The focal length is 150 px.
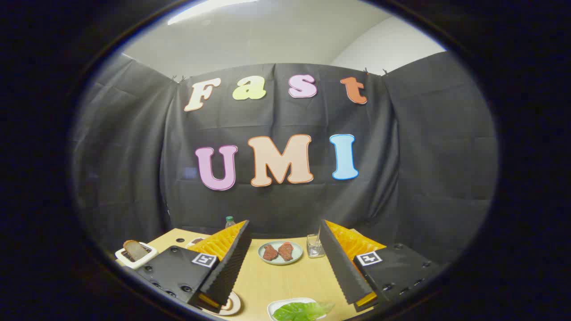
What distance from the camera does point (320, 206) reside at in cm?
79.9

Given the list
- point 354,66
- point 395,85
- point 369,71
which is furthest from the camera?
point 354,66

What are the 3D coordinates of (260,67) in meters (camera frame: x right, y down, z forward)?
(-0.189, -0.739, 0.730)

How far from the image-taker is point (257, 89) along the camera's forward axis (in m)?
0.735

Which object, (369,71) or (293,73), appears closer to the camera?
(293,73)

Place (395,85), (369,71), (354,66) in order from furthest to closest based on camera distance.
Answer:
(354,66) > (369,71) > (395,85)

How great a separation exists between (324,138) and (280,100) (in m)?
0.354

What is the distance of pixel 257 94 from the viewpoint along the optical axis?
0.737 meters

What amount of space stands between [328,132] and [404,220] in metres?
0.867

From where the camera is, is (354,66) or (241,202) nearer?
(241,202)

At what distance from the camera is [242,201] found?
0.784 meters

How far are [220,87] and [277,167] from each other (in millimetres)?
703

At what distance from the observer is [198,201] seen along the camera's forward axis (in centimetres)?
77.8

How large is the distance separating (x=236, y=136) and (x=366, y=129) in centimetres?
76.5

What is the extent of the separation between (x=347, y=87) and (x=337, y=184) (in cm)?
70.2

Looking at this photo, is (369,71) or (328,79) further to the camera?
(369,71)

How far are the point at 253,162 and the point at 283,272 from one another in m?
0.630

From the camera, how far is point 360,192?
2.544ft

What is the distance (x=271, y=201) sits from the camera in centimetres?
78.8

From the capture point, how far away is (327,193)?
79.7cm

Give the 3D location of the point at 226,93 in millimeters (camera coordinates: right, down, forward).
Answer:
(-389, -512, 735)

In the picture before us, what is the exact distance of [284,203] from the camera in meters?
0.790

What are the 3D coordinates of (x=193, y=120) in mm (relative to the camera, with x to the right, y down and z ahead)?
(-612, -338, 741)
